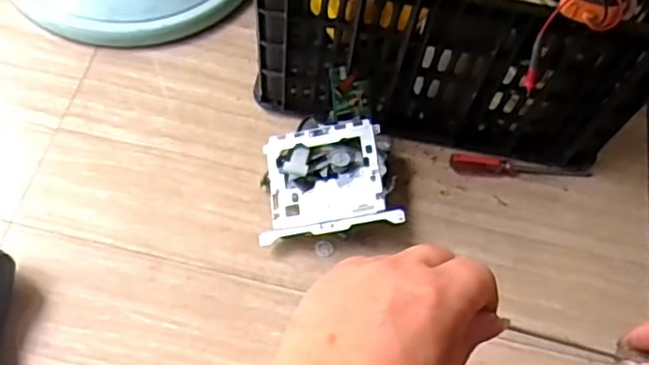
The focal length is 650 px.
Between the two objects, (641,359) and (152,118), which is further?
(152,118)

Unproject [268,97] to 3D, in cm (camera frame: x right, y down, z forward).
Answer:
(-7.6, -11.6, 88.5)

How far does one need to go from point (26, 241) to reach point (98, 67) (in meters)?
0.268

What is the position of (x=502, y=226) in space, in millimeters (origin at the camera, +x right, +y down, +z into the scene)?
(234, 57, 851)

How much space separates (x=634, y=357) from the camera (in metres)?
0.310

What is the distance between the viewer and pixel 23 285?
764mm

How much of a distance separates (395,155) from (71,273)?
1.434 feet

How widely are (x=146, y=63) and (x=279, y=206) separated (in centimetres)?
31.2

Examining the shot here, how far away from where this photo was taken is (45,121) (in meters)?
0.866

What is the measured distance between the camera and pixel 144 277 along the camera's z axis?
0.783 meters

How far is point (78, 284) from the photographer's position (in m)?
0.774

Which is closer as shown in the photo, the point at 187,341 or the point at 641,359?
the point at 641,359

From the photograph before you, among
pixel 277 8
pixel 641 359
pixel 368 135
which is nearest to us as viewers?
pixel 641 359

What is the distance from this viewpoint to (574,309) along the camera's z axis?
0.808m

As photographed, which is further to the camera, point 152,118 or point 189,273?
point 152,118

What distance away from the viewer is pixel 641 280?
2.720 feet

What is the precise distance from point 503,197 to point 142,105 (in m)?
0.508

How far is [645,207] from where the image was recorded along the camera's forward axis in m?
0.869

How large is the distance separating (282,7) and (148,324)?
0.395m

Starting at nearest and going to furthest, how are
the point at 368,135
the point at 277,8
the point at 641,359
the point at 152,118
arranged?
1. the point at 641,359
2. the point at 277,8
3. the point at 368,135
4. the point at 152,118

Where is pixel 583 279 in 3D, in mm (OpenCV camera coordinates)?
(331, 124, 829)

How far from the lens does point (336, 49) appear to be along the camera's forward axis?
0.765 metres

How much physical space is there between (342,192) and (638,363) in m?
0.510
